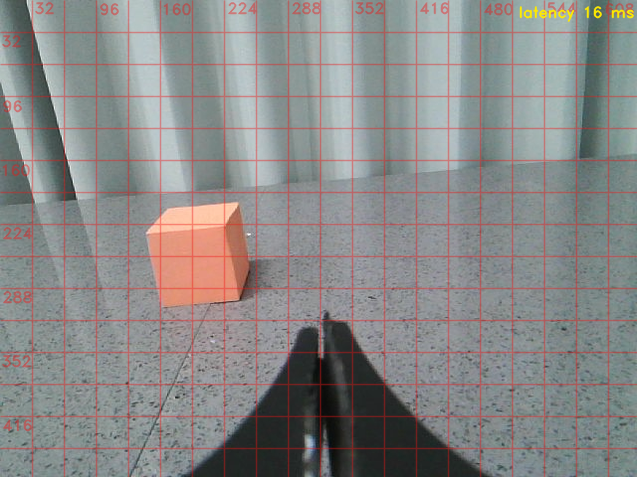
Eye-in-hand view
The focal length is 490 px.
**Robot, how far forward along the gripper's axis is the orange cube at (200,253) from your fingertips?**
9.4 inches

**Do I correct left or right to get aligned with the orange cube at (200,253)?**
left

